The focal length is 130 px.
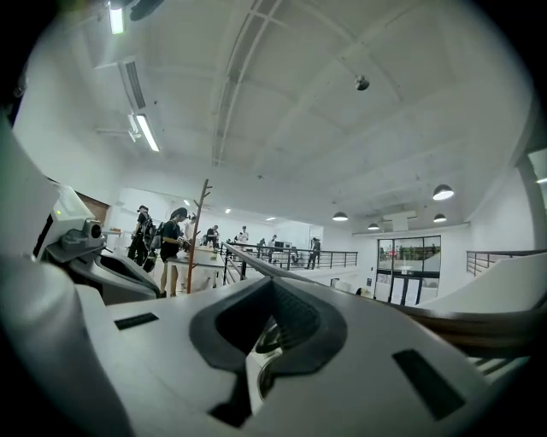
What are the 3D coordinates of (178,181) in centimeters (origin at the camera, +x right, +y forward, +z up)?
(-333.1, 376.4, 119.6)

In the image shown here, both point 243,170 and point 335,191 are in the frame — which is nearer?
point 243,170

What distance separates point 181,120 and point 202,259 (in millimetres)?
3057

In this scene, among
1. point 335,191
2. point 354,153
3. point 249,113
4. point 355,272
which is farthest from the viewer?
point 355,272

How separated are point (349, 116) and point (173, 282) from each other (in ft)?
14.21

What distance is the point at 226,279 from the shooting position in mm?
2138

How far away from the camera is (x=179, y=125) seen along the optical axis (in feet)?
7.42

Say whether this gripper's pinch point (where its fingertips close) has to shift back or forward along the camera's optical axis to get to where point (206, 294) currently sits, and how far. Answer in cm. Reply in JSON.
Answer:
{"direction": "back", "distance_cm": 4.0}

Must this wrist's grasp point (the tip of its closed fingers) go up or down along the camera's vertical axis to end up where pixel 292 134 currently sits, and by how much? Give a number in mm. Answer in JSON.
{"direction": "up", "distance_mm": 1974}

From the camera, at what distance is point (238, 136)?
111.61 inches

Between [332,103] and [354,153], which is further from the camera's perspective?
[354,153]

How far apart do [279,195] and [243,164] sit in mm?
1665

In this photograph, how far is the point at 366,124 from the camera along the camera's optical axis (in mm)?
2041

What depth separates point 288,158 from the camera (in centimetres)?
348.5

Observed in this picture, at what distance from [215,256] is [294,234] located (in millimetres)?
3634

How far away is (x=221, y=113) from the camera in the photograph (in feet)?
6.78

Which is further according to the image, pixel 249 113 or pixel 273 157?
pixel 273 157

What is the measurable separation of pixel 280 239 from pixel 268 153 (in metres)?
3.37

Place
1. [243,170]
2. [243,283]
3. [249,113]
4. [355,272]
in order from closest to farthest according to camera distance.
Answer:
[243,283]
[249,113]
[243,170]
[355,272]

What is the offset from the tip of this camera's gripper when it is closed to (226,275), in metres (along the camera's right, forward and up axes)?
(-0.912, 2.115, -1.069)

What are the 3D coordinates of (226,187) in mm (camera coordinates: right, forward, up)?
(-1680, 4233, 989)

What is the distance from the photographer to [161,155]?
3.15m

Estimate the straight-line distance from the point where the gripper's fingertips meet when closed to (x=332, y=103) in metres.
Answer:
2.99

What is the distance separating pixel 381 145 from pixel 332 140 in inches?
49.85

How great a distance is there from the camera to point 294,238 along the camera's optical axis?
529.9 cm

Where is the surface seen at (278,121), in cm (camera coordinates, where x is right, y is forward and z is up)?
(7.3, 241.7, 203.9)

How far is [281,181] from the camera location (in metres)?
4.48
